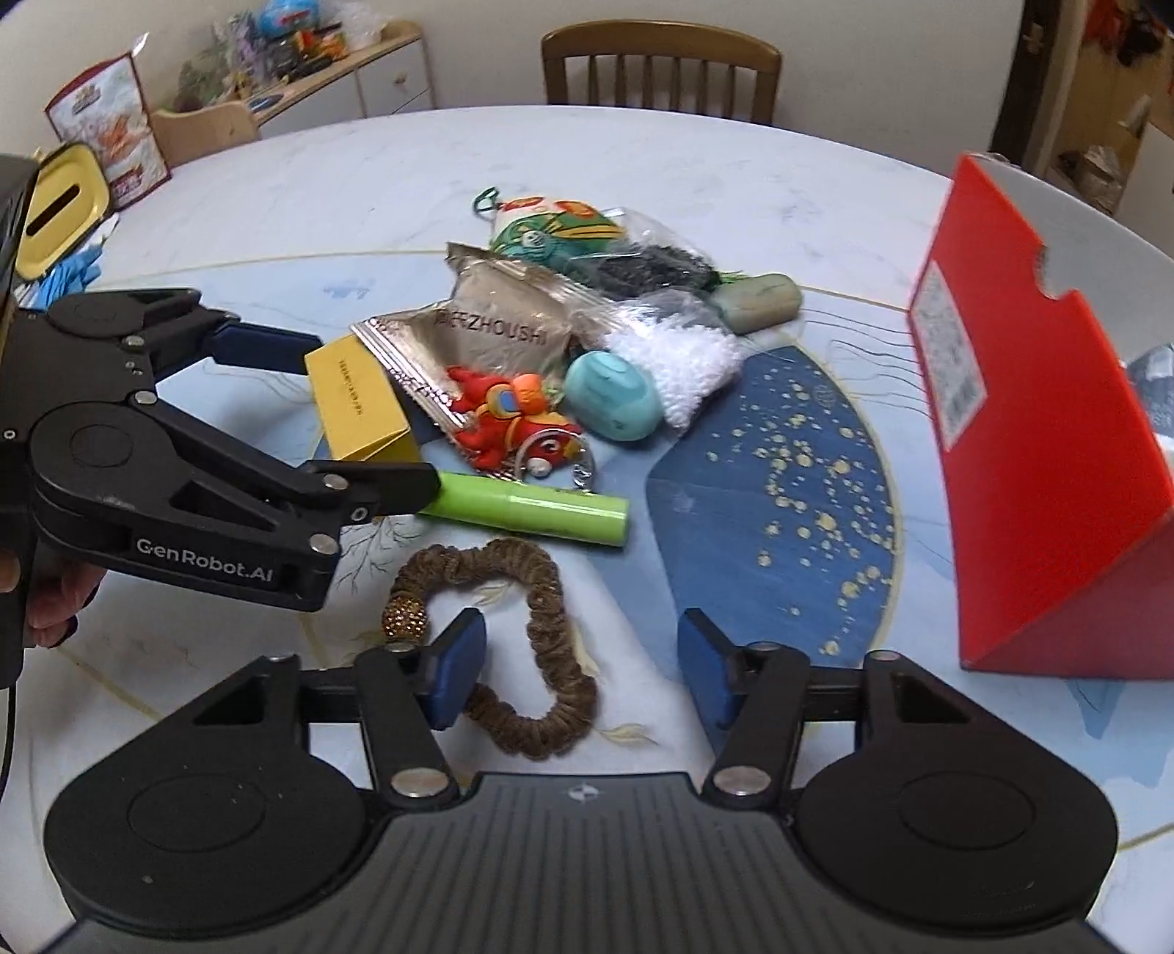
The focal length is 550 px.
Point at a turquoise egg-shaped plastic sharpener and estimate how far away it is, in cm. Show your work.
Location: (613, 398)
Endpoints: (568, 371), (658, 425)
Span in the image = sqrt((658 - 568)^2 + (425 - 371)^2) = 105 px
Actual span ≈ 3.9 cm
Distance from the camera = focal length * actual span / span in the image = 550 * 3.9 / 105 = 20.4 cm
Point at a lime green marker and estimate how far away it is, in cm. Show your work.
Location: (523, 508)
Endpoints: (522, 532), (529, 483)
Span in the image = sqrt((529 - 522)^2 + (532 - 483)^2) = 49 px
Actual span ≈ 1.7 cm
Distance from the camera = focal length * actual span / span in the image = 550 * 1.7 / 49 = 19.1 cm
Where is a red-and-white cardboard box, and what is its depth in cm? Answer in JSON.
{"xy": [1033, 296], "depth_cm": 13.6}
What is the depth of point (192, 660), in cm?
16.6
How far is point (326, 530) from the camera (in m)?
0.123
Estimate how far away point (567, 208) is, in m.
0.253
